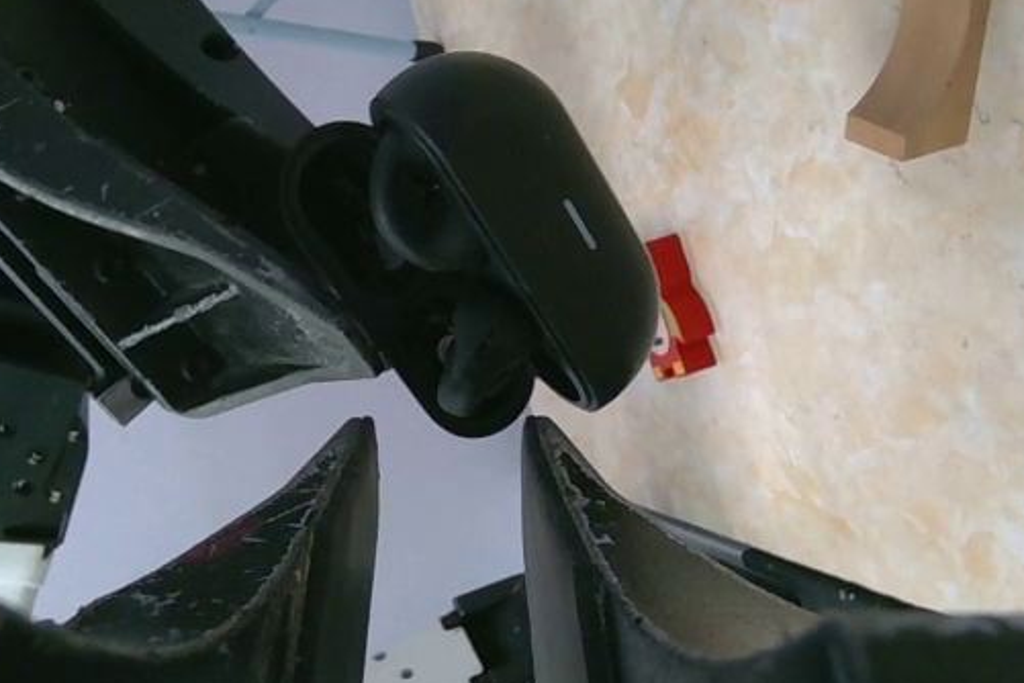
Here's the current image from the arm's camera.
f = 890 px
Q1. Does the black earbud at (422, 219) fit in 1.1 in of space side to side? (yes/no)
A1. yes

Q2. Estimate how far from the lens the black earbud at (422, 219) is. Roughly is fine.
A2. Around 5 in.

